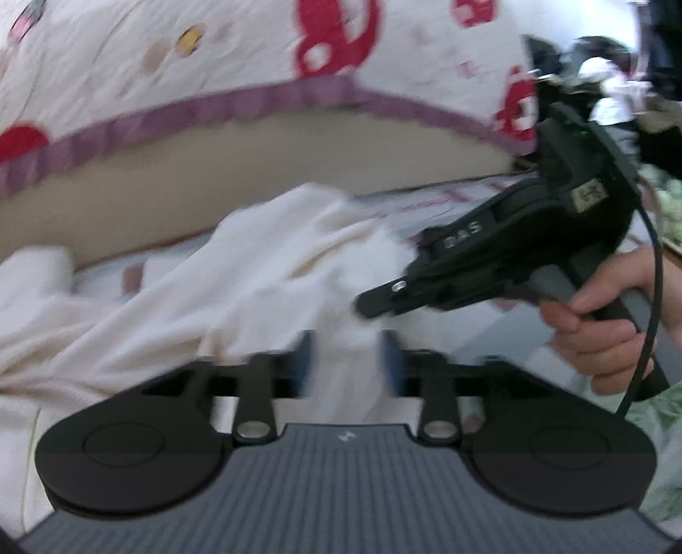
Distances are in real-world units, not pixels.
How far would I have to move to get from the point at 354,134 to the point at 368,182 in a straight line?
Around 10.6 cm.
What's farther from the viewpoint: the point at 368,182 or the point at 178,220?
The point at 368,182.
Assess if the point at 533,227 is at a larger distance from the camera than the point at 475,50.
No.
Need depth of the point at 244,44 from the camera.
Around 35.6 cm.
